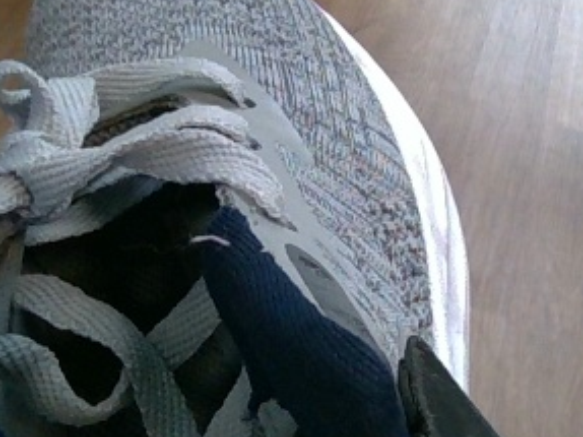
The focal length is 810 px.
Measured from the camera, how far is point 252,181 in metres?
0.109

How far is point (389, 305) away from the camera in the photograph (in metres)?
0.128

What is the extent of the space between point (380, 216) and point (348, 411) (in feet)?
0.237

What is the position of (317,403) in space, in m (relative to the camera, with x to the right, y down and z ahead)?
(0.002, 0.017, 0.076)

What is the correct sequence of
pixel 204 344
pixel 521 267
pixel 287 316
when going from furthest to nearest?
1. pixel 521 267
2. pixel 204 344
3. pixel 287 316

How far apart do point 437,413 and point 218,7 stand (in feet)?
0.402

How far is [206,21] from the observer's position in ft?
0.575

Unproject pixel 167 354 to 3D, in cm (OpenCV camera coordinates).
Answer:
(-1.8, 2.0, 12.1)

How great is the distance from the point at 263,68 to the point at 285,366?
0.321 ft

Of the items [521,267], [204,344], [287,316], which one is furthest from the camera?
[521,267]

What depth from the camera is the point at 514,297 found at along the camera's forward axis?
2.351 feet

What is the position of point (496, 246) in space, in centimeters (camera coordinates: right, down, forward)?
(19.2, 2.6, 75.2)

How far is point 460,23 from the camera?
957 millimetres

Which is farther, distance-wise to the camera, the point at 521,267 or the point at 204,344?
the point at 521,267

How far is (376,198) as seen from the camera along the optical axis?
0.482 ft

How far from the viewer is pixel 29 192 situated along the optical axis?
0.114 meters

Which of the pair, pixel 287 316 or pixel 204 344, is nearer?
pixel 287 316

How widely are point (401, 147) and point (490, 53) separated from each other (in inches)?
32.18

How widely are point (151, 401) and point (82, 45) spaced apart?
94 mm

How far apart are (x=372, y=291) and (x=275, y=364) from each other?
0.051 meters

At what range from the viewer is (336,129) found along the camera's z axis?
0.157 meters

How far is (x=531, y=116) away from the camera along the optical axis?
0.876m
